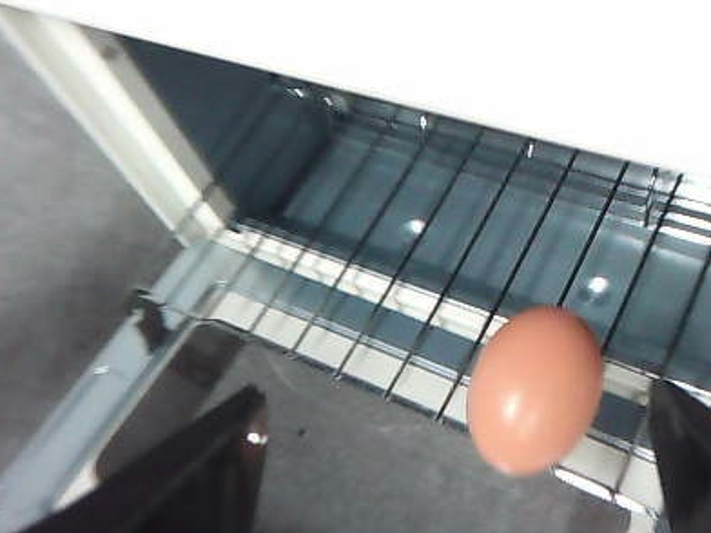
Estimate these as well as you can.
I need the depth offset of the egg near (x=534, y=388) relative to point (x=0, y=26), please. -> -70 mm
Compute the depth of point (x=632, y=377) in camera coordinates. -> 305 mm
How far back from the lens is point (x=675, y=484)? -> 107 mm
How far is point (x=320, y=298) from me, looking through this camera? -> 406 mm
